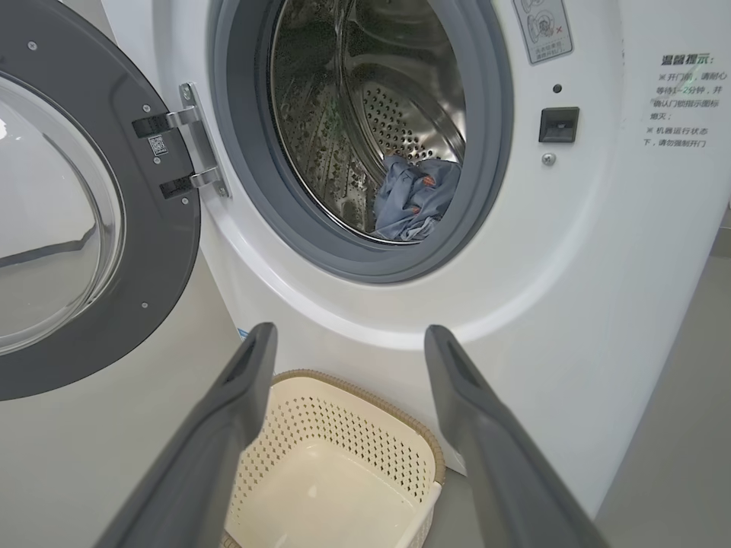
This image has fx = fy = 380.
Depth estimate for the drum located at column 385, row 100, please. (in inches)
Approximately 24.1 inches

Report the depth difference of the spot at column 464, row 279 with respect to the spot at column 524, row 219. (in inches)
Approximately 2.3 inches

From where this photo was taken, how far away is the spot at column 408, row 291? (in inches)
Approximately 15.4 inches

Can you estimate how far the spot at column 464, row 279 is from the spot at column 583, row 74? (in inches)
Approximately 7.0 inches

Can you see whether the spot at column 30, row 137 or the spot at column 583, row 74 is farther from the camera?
The spot at column 30, row 137

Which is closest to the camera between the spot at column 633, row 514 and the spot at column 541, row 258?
The spot at column 541, row 258

